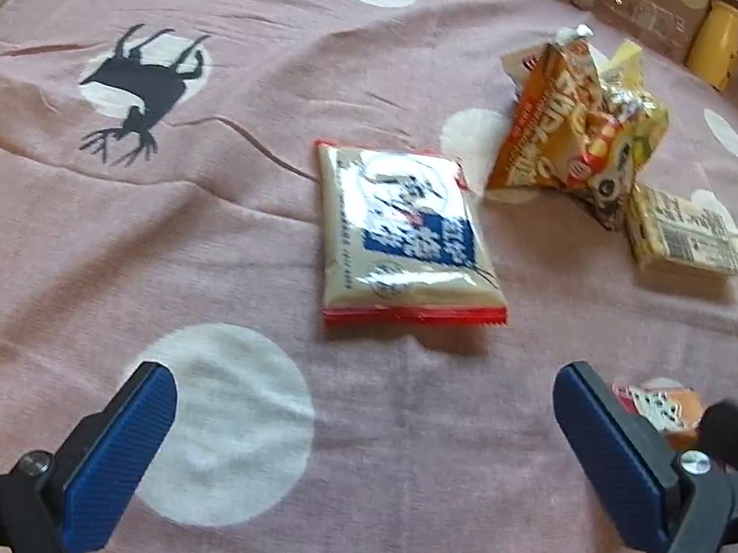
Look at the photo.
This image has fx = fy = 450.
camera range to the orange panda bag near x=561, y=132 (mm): 199
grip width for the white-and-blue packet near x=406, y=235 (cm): 6.7
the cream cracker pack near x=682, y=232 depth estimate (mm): 231
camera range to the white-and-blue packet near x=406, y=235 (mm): 183
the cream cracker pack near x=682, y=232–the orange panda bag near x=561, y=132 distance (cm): 11.6
